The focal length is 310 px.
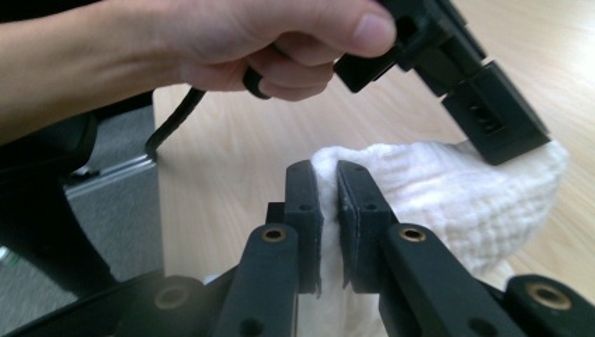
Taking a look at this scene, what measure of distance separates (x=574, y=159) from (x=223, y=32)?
0.28 meters

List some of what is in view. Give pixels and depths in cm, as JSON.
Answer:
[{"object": "cloth", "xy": [448, 190], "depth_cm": 12.3}]

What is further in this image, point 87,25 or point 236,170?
point 236,170

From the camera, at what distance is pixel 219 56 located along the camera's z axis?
0.512ft

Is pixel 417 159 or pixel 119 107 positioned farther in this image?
pixel 119 107

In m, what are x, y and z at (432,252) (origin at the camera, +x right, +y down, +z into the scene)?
(0.028, 0.017, 0.063)

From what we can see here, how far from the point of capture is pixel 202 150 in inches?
11.94

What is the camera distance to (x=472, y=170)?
13.4 centimetres

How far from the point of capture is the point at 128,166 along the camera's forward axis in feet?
4.18

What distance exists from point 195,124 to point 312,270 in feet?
0.95

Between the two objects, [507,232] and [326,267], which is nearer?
[326,267]

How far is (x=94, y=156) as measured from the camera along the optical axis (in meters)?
1.35

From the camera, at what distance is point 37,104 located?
0.19 m

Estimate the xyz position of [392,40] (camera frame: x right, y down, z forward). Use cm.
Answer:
(3.8, -5.0, 12.0)

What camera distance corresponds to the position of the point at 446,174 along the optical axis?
13.0 centimetres

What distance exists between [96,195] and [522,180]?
4.550 feet

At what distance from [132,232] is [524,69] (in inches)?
44.97

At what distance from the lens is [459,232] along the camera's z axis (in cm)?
11.6
